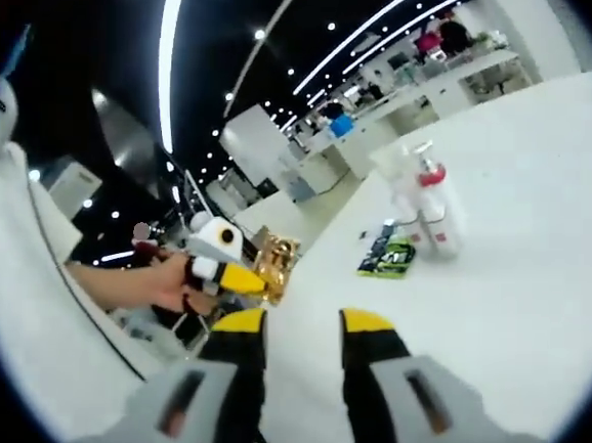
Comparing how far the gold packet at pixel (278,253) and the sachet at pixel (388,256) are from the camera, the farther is the sachet.
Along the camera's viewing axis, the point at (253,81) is 3.66 metres out.
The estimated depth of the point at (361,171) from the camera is 2.97 metres.
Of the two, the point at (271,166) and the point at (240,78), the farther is the point at (271,166).
